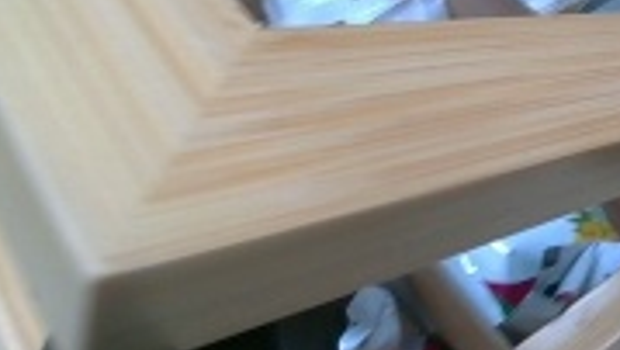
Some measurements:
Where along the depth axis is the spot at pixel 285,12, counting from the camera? Its depth is about 23 centimeters.
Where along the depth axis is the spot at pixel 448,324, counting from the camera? Its depth is about 17 centimeters.
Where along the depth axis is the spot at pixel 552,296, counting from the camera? Its depth is about 16 centimeters.
